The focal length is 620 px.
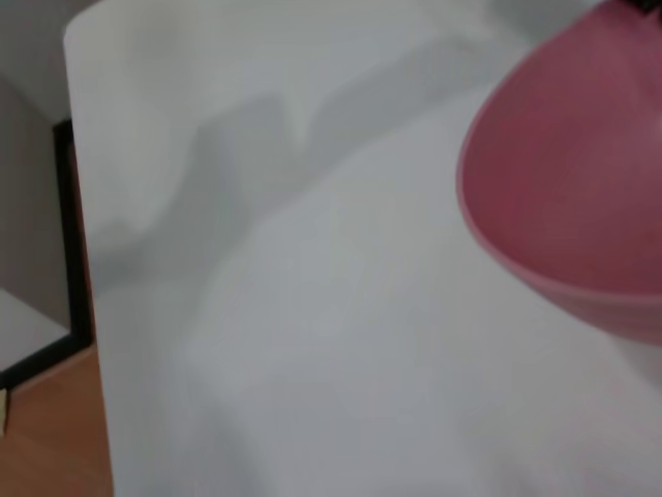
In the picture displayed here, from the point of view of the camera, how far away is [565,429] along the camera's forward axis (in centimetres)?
27.0

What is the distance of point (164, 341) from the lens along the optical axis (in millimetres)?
382

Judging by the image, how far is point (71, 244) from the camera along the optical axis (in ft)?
5.411

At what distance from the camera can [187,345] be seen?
374 mm

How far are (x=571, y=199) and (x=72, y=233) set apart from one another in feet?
5.282

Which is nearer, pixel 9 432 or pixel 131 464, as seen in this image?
pixel 131 464

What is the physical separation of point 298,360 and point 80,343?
1299mm

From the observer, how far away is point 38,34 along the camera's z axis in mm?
1611

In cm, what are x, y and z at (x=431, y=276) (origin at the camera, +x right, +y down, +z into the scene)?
(5.1, 1.5, 33.7)

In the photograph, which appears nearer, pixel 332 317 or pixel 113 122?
pixel 332 317

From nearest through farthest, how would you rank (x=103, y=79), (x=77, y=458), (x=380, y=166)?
(x=380, y=166) → (x=103, y=79) → (x=77, y=458)

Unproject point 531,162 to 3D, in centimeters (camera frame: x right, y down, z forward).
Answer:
(8.3, -3.8, 27.0)

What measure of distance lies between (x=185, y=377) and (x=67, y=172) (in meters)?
1.596

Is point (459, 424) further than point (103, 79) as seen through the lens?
No

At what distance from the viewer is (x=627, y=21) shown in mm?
276

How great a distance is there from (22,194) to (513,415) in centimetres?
155.1

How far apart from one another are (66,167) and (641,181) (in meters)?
1.769

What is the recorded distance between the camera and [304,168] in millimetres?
420

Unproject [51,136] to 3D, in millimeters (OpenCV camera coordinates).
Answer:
(-822, -326, 1814)

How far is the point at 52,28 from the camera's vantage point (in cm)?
160.7

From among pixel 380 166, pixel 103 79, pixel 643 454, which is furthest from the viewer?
pixel 103 79

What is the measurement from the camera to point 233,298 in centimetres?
38.0
